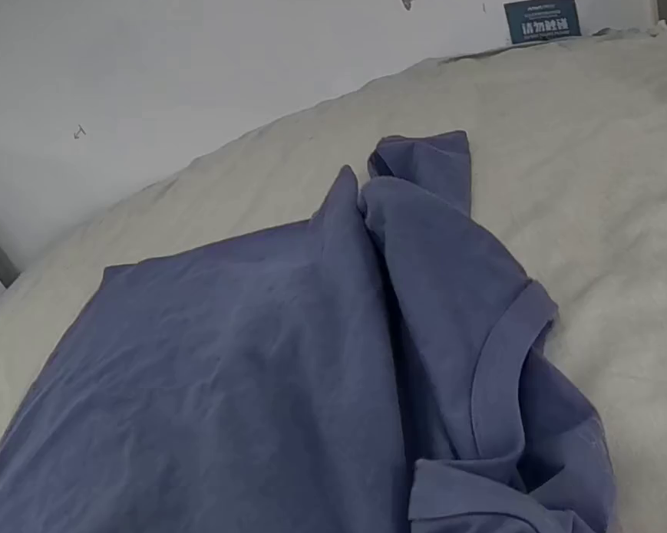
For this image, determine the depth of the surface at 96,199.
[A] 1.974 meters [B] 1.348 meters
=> B
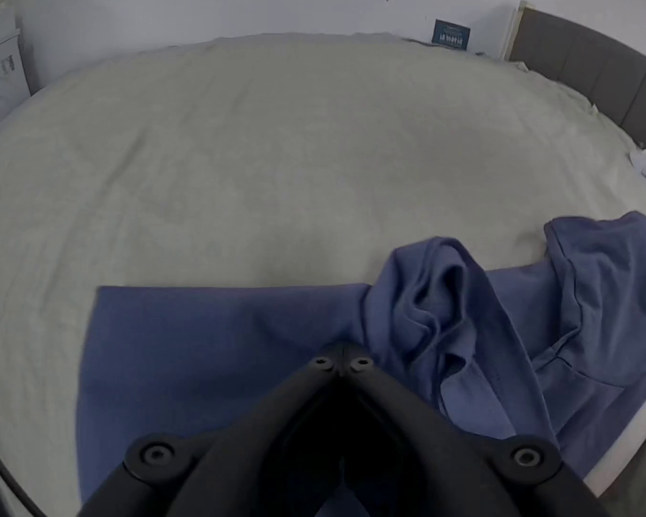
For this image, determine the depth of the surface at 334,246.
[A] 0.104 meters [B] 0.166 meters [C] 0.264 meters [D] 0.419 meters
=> B
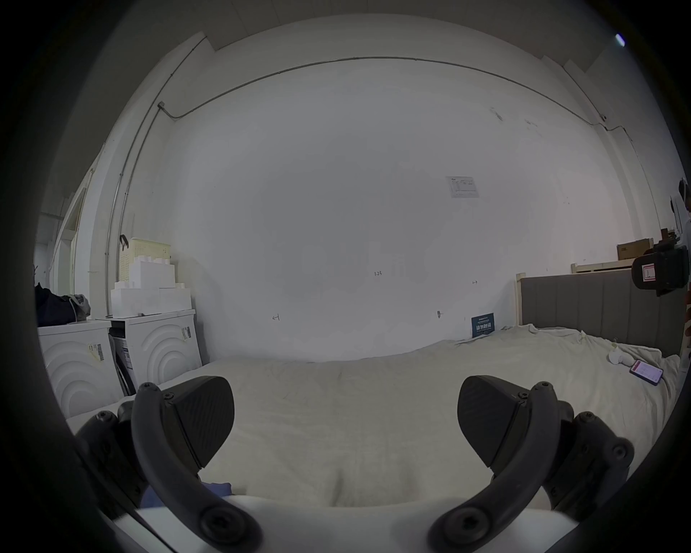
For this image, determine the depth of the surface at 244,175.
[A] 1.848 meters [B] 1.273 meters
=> B
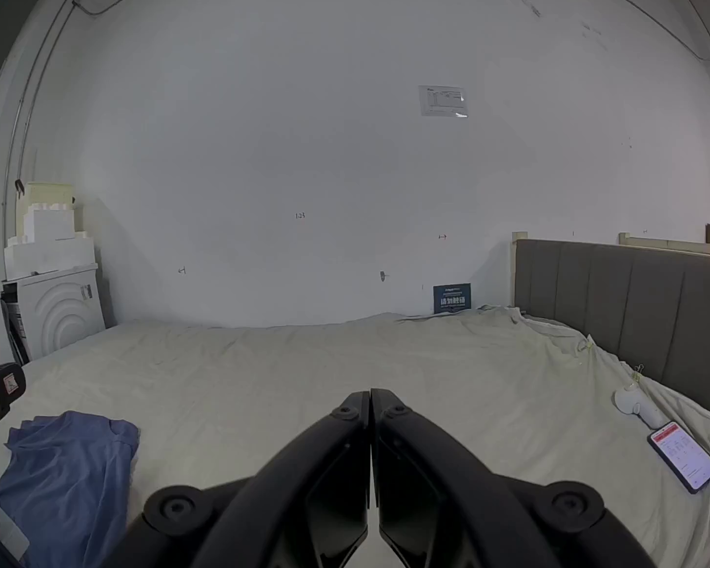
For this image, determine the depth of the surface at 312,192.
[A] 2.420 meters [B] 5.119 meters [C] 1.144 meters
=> C
